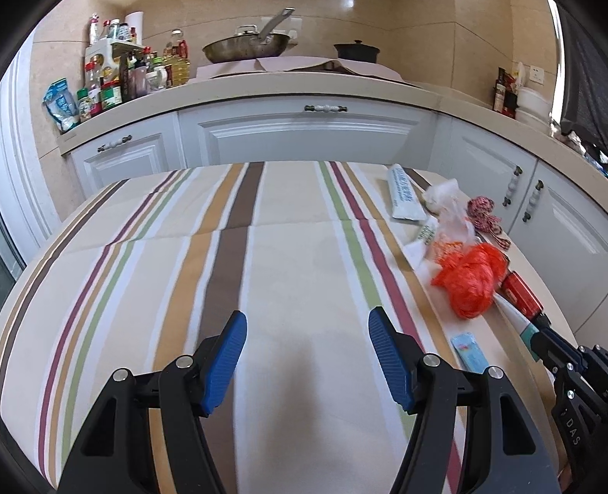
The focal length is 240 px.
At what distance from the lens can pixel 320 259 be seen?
0.697 feet

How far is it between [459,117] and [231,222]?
0.73m

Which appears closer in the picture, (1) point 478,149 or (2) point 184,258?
(2) point 184,258

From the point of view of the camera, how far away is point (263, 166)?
1.320ft

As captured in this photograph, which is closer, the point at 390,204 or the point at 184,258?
the point at 184,258

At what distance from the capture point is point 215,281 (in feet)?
0.62

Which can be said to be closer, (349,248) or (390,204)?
(349,248)

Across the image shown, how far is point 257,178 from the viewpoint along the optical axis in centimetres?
35.7

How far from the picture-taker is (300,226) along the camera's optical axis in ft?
0.82

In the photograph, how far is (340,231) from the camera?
244 millimetres

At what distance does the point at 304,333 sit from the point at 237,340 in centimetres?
6.9

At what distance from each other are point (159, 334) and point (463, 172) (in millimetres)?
830

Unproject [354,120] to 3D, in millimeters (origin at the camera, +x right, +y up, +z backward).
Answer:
(146, 371, -615)

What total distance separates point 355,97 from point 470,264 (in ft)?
1.97

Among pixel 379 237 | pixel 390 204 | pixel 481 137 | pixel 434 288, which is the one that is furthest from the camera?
pixel 481 137

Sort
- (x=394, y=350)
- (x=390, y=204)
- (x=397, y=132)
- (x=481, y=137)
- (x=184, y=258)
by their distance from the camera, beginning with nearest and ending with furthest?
(x=394, y=350), (x=184, y=258), (x=390, y=204), (x=481, y=137), (x=397, y=132)

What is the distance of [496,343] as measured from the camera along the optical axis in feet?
0.44

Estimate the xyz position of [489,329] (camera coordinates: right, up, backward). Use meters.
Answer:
(0.157, -0.068, -0.145)

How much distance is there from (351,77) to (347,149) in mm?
229

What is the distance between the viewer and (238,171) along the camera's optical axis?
383 mm

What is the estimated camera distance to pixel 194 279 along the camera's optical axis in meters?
0.19

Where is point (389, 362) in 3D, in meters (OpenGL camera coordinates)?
(0.033, -0.045, -0.080)

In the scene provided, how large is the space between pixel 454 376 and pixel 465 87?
106.9 centimetres
